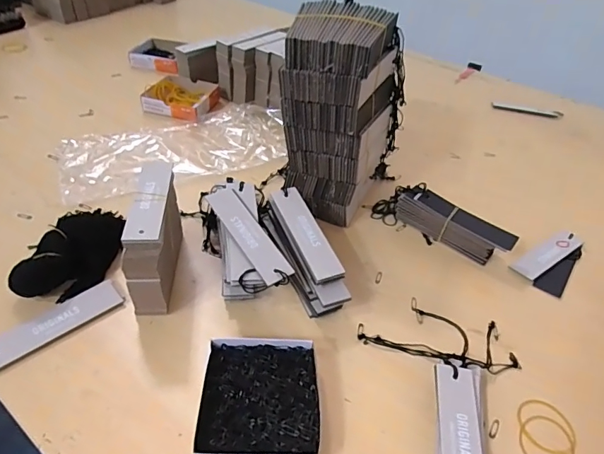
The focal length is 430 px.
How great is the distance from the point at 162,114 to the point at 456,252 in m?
0.53

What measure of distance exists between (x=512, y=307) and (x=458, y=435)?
190mm

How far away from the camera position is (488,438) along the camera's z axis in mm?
370

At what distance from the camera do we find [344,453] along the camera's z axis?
1.157 feet

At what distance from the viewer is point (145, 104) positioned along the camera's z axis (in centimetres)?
73.5

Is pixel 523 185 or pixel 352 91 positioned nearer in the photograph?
pixel 352 91

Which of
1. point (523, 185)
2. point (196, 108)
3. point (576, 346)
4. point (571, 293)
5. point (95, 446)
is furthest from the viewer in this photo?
point (196, 108)

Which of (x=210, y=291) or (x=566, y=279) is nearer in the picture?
(x=210, y=291)

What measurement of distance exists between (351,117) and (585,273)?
350 mm

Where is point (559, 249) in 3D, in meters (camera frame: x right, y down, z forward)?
(0.330, 0.029, 0.552)

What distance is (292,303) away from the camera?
18.37 inches

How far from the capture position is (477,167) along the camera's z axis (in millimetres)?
703

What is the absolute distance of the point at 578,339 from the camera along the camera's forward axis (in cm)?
45.9

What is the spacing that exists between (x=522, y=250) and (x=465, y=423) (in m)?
0.28

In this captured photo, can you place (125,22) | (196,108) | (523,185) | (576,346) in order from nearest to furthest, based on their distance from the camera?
(576,346) → (523,185) → (196,108) → (125,22)

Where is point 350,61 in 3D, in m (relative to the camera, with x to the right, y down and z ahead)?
(0.049, -0.169, 0.440)

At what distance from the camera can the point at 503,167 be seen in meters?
0.70

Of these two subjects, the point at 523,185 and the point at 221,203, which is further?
the point at 523,185

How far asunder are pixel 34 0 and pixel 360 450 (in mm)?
1194

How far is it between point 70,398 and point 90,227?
184 mm

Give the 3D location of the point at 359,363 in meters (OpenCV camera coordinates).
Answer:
(0.055, 0.132, 0.416)

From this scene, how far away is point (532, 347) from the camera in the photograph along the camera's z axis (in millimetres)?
443

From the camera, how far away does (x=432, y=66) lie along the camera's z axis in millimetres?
1038
